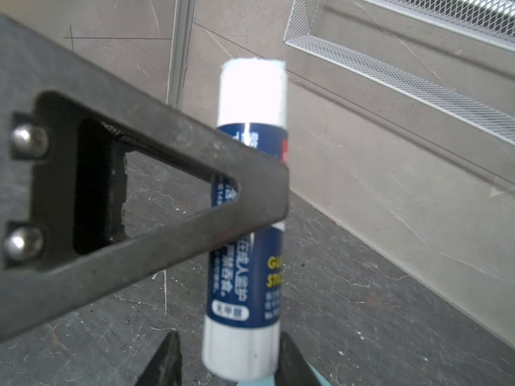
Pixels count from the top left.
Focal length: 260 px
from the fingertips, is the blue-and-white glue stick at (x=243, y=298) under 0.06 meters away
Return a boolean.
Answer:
True
